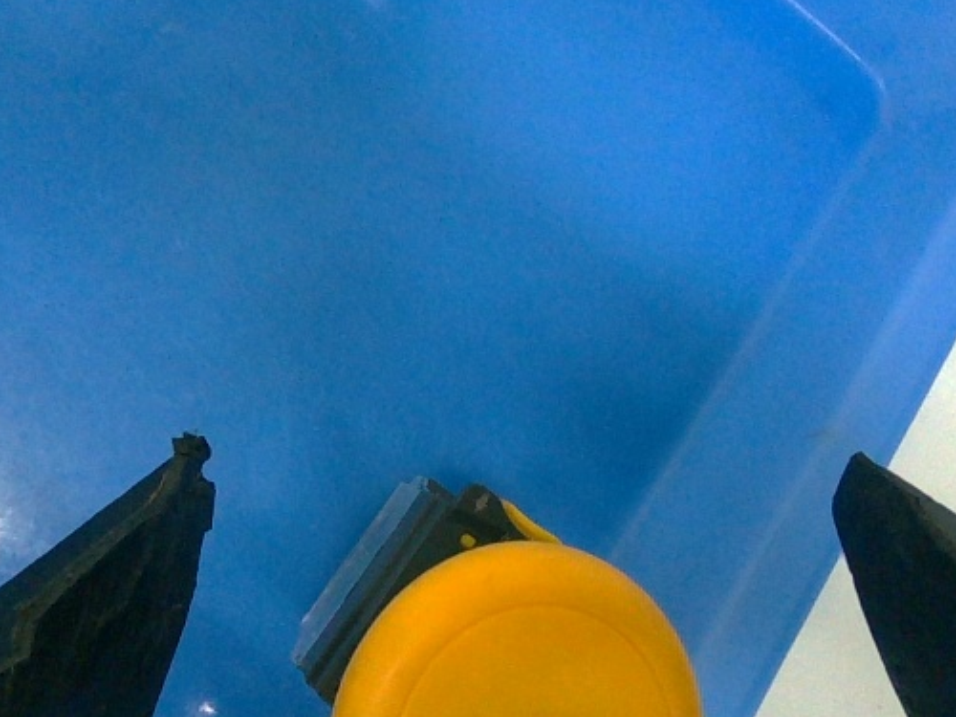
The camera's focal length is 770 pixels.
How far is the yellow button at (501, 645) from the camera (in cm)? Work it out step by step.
True size ≈ 3.3 cm
Endpoints: (360, 645), (681, 645)
Size in pixels = 681 − 360 = 321 px
Depth = focal length × true size ÷ size in pixels = 770 × 3.3 ÷ 321 = 7.9 cm
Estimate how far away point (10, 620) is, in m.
0.07
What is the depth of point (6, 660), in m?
0.06
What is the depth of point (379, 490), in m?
0.14
